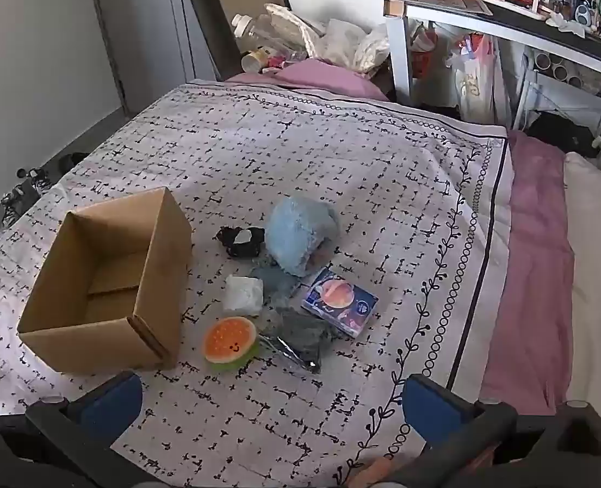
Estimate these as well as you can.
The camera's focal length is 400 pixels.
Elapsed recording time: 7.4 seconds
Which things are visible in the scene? Cardboard box, light blue fuzzy object, printed packet, orange-and-green round item, dark items, small white item, patterned bedding, desk, plastic bags.
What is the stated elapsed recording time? 7.4 seconds.
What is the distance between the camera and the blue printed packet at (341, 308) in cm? Approximately 42.0 cm.
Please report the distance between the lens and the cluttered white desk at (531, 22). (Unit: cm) Approximately 64.7 cm.
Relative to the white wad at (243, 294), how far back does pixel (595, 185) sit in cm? Approximately 18.1 cm.
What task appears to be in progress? Possibly packing items into a box.
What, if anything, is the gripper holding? Nothing.
